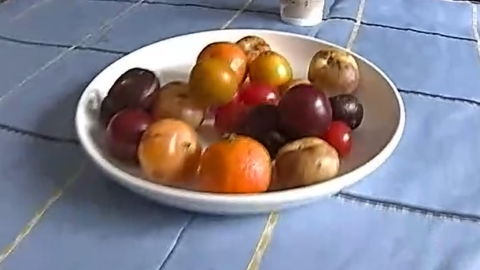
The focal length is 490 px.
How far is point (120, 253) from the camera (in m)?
0.30
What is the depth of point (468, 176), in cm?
34.3
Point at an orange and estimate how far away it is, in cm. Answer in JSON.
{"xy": [235, 163], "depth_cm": 29.7}
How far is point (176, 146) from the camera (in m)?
0.32
